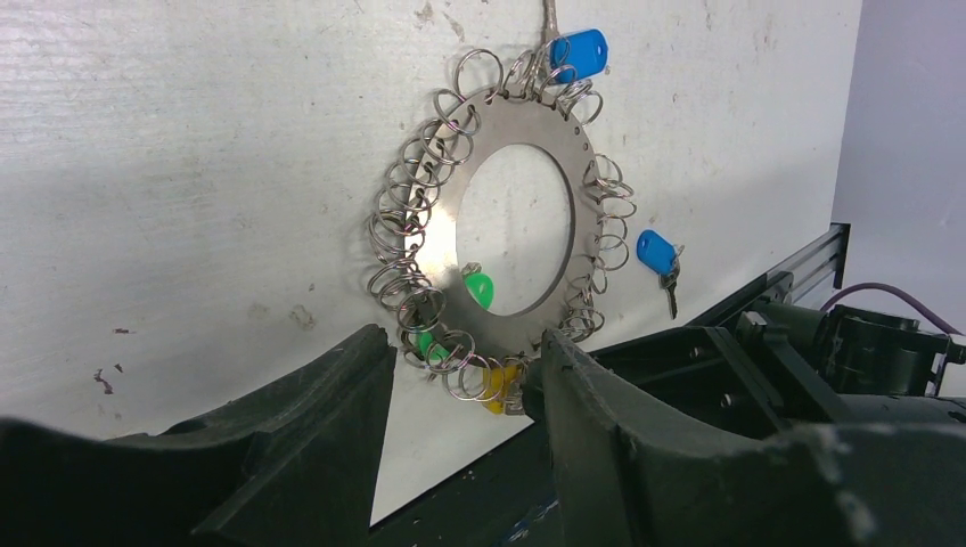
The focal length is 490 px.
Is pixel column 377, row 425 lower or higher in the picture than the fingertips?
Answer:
Lower.
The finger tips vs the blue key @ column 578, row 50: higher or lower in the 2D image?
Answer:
Lower.
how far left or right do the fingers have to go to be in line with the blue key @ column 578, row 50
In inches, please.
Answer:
2.1 in to the right.
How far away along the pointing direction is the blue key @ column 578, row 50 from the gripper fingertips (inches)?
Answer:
About 6.7 in.
